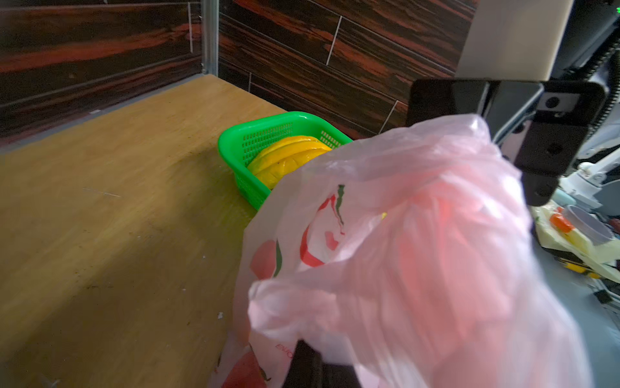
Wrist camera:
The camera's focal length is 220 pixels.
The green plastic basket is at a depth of 0.38 m.
